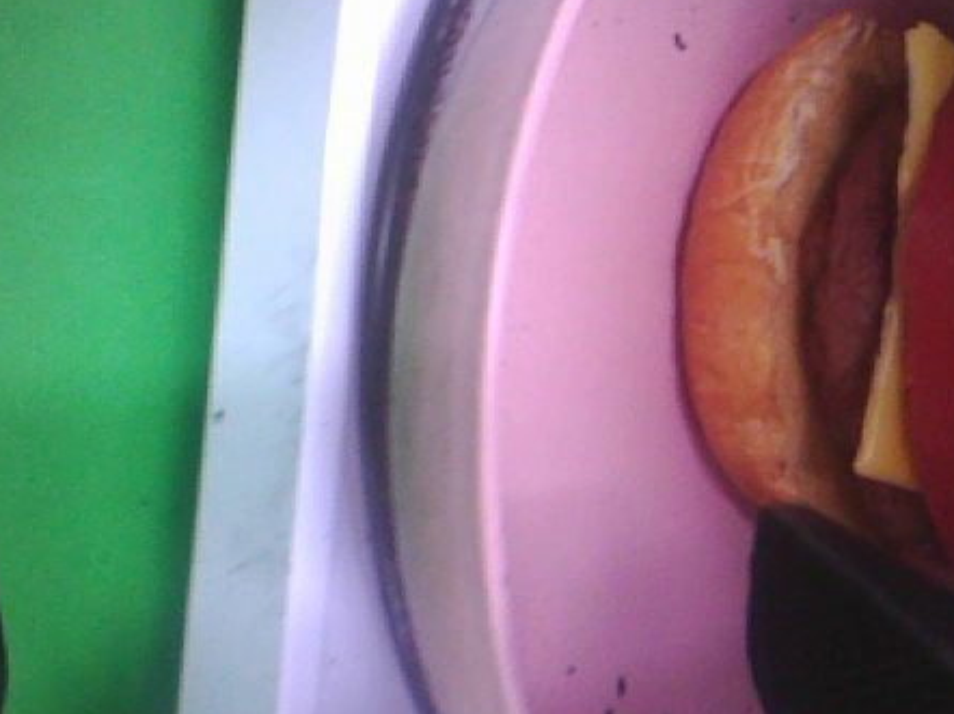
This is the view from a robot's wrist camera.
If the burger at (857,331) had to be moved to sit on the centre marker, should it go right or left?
left

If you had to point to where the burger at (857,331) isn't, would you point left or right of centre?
left

